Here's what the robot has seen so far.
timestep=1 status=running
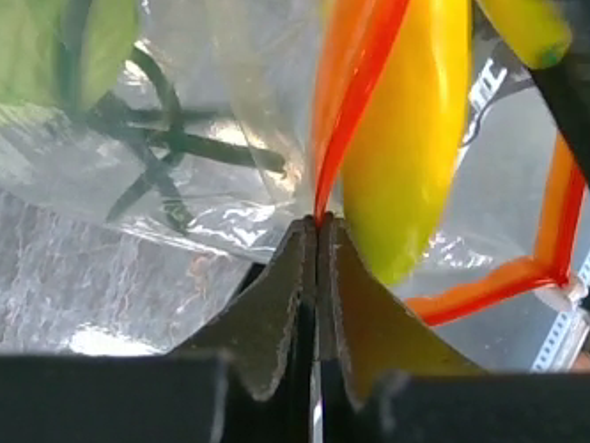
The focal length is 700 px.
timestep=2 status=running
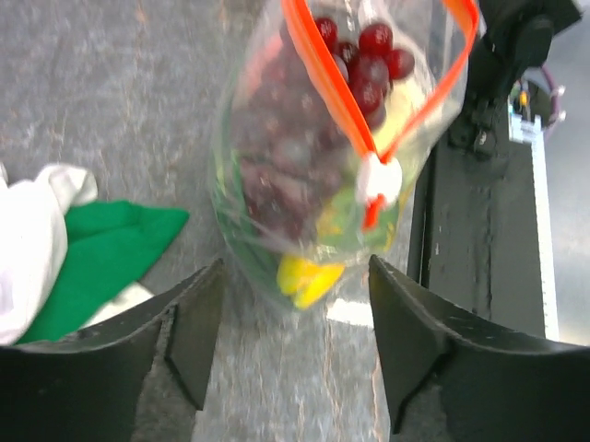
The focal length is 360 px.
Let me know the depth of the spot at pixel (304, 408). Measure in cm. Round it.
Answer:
29
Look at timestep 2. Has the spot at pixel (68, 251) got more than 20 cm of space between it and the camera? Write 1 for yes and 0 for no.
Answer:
1
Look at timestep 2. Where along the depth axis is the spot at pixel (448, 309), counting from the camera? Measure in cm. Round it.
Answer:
10
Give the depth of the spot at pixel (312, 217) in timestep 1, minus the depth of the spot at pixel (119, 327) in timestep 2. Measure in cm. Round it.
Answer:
7
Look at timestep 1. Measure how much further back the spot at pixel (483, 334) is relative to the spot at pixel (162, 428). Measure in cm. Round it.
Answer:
65
